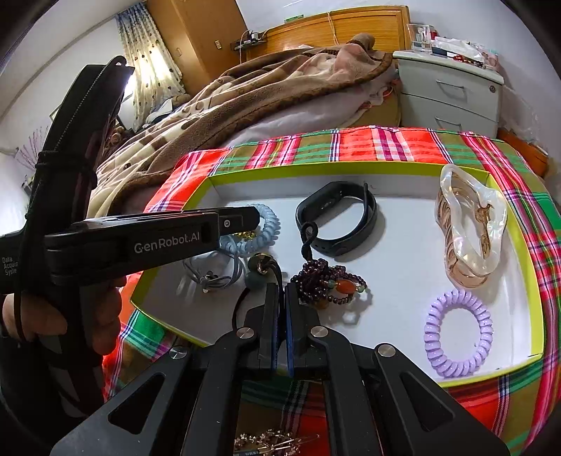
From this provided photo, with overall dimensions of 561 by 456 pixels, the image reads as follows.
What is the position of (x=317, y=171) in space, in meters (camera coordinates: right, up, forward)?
(0.033, 0.055, 0.175)

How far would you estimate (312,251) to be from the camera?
0.15 m

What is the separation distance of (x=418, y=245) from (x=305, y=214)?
88mm

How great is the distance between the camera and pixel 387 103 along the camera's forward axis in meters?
0.60

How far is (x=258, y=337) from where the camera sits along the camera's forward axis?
0.08 metres

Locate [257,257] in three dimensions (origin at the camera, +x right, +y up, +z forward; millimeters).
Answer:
(-15, -15, 145)

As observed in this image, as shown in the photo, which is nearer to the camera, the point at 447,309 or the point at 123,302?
the point at 447,309

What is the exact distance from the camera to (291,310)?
3.62 inches

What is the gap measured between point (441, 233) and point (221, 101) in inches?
38.29

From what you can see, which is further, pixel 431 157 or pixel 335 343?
pixel 431 157

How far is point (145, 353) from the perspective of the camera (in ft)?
0.44

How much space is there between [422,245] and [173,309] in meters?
0.20

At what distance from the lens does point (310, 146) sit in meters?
0.25

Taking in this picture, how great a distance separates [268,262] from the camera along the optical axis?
143mm

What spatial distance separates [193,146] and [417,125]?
756 millimetres

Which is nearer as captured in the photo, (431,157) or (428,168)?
(428,168)

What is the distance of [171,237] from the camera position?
7.5 cm
